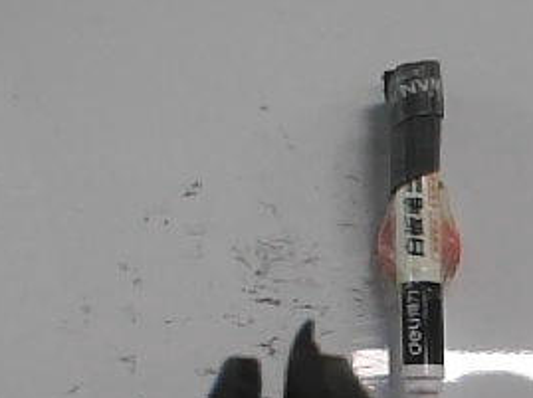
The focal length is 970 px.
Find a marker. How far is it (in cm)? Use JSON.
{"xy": [419, 244], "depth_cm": 33.5}
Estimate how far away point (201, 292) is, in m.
0.36
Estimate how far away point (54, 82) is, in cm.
37.7
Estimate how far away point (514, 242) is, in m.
0.36
